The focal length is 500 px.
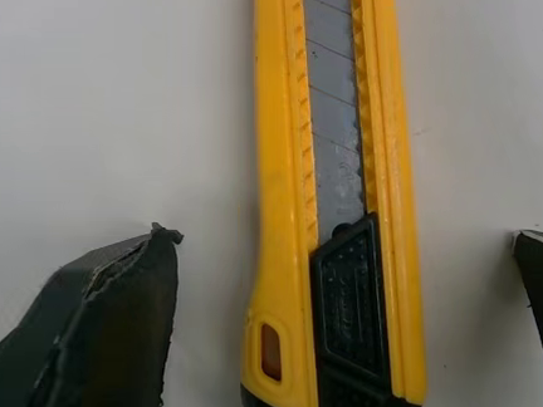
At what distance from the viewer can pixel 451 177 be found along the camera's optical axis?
0.317ft

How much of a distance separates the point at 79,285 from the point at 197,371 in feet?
0.125

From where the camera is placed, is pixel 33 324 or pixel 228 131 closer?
pixel 33 324

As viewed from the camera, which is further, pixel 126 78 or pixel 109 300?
pixel 126 78

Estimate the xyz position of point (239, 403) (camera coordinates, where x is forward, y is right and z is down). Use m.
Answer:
(0.096, -0.006, 0.039)

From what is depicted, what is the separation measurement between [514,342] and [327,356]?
0.038 meters

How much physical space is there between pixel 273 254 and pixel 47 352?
4.0 centimetres

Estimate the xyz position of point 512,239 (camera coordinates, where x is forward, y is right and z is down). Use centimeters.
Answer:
(9.4, 4.8, 0.7)

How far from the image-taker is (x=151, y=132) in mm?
108

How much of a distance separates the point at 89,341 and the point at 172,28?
72mm

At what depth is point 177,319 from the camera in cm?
10.0

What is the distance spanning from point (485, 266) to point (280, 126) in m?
0.049

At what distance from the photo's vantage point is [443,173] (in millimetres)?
97

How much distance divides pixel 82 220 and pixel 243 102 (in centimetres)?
4.2

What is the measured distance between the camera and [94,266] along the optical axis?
0.074 metres

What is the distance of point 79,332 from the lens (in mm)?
63

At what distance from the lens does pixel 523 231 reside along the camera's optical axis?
0.091 m

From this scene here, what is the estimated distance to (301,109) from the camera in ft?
0.305

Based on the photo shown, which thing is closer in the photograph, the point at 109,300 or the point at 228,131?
the point at 109,300

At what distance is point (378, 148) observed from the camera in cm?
8.9

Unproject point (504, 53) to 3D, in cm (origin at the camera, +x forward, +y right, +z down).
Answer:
(9.8, 4.8, -3.1)
